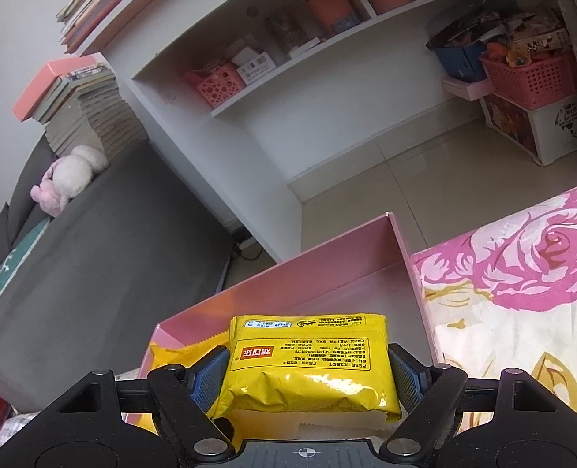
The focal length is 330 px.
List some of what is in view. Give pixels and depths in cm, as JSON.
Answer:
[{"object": "pink box", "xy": [352, 271], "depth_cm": 24.6}]

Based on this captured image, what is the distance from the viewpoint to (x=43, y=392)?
38.6cm

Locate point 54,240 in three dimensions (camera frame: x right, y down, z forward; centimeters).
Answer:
(-46.3, -0.2, 53.5)

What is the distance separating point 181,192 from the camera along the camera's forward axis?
983mm

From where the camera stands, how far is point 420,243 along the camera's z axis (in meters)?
0.69

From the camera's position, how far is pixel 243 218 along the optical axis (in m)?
0.73

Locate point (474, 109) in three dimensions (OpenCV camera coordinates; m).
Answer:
(0.592, -0.423, 0.896)

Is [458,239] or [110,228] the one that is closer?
[458,239]

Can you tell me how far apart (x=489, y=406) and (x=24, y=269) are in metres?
0.67

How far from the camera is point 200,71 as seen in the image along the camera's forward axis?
74.9 centimetres

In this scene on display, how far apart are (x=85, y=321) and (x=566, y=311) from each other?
2.244 ft

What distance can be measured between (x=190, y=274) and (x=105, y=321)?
1.042ft

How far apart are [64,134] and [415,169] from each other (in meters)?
1.01

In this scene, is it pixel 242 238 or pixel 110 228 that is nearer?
pixel 110 228

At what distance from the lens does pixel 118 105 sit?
0.86m

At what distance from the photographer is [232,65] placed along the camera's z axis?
2.536 feet

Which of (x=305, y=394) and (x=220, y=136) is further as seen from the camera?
(x=220, y=136)

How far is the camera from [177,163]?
1014mm
